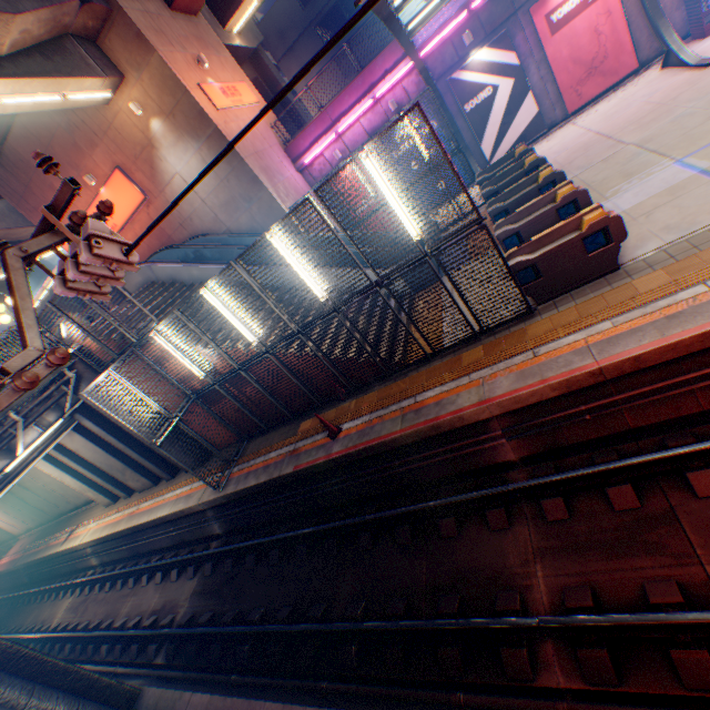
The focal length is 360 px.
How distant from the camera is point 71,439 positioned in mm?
14625

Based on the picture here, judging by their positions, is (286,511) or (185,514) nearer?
(286,511)

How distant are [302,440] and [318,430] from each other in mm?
648

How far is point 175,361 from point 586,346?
1075 centimetres

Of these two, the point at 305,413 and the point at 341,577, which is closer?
the point at 341,577

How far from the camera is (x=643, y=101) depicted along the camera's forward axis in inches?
487

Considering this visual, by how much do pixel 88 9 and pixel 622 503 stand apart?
20796 mm

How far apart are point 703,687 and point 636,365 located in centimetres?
404

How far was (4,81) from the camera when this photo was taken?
10258 millimetres

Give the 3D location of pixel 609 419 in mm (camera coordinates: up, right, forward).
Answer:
(-1148, 4505, 6281)

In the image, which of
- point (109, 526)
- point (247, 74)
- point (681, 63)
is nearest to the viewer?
point (681, 63)

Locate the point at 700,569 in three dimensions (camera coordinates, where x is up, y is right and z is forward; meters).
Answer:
(-2.68, 4.32, 4.43)

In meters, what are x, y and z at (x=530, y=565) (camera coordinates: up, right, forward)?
(-3.33, 2.79, 5.62)

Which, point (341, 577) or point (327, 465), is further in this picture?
point (327, 465)

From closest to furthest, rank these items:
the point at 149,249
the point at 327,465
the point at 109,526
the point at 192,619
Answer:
the point at 327,465
the point at 192,619
the point at 109,526
the point at 149,249

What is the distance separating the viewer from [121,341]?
10883mm

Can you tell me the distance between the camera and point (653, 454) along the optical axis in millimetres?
5320

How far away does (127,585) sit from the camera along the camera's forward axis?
44.5ft

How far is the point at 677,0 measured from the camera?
1315 cm

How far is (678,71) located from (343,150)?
13191 millimetres

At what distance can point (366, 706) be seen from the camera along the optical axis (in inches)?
212

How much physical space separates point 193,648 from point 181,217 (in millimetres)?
17062

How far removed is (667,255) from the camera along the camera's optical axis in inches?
266
